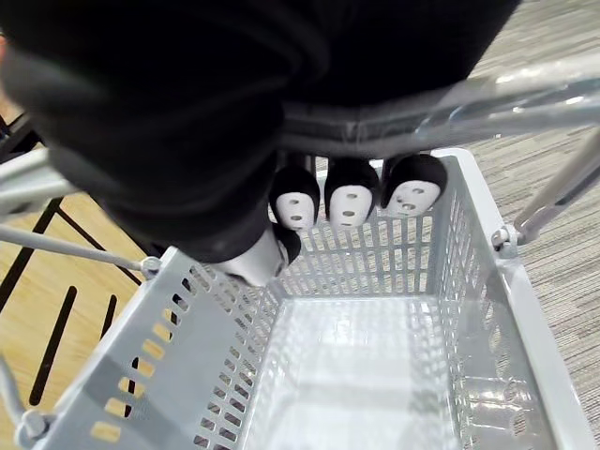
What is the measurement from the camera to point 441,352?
1.064 ft

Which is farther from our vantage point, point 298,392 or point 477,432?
point 298,392

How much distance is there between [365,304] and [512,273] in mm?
246

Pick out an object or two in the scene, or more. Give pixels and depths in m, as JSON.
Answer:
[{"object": "basket handle", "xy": [526, 85], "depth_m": 0.057}]

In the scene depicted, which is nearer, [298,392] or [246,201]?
[246,201]

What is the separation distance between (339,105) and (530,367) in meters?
0.146

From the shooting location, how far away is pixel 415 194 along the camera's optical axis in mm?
90

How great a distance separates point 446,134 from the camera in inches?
2.57

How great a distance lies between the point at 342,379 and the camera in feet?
1.115

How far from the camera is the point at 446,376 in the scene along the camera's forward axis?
12.14 inches

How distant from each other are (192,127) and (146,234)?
3.1 cm

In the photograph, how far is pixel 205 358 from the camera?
275 millimetres

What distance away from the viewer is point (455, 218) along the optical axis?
0.764ft

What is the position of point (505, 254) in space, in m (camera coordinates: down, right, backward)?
(0.011, 0.123, -0.163)

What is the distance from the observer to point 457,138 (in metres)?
0.066

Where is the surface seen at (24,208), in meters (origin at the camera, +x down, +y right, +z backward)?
(-0.009, -0.083, -0.087)

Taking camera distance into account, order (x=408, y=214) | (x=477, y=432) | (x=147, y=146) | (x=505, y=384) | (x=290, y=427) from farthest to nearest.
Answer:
(x=290, y=427), (x=477, y=432), (x=505, y=384), (x=408, y=214), (x=147, y=146)

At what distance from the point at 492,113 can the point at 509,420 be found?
0.181m
